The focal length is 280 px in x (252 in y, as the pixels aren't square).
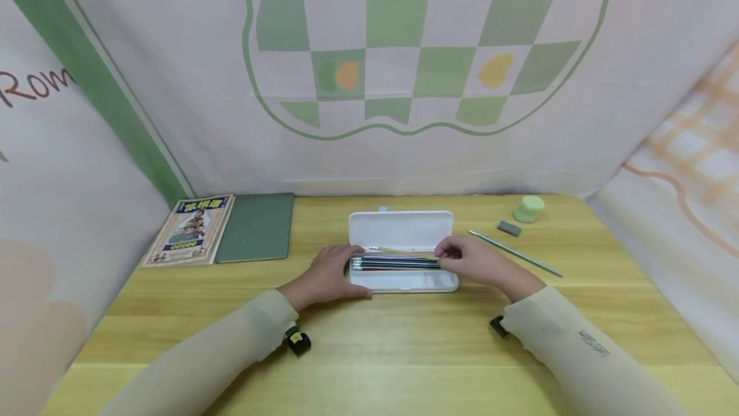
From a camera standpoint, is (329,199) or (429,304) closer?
(429,304)

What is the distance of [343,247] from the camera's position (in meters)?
0.54

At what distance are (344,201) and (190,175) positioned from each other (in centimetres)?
36.8

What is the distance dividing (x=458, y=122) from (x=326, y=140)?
0.26m

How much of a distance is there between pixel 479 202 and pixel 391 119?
1.082ft

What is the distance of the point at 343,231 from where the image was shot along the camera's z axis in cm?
62.7

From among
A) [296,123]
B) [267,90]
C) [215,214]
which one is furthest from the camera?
[215,214]

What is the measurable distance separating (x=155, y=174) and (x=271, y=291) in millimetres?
425

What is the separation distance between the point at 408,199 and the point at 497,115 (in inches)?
11.12

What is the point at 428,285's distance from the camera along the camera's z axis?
512 mm

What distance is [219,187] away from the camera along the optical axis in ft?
2.23

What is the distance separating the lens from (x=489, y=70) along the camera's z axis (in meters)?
0.44

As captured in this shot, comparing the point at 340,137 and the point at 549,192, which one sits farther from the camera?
the point at 549,192

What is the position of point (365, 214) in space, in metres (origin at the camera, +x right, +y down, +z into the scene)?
(0.019, 0.014, 0.539)

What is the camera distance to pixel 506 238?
1.937 feet

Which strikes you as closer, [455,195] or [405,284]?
[405,284]

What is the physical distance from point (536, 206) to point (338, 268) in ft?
1.47

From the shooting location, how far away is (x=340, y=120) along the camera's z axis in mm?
519

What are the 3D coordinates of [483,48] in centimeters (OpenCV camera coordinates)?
(19.4, -26.8, 41.7)

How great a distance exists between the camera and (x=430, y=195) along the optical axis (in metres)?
0.70

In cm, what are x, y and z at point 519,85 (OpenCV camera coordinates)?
(27.7, -23.0, 46.8)

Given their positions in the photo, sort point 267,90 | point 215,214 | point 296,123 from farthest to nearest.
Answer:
point 215,214 → point 296,123 → point 267,90

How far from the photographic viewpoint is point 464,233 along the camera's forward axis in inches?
23.82
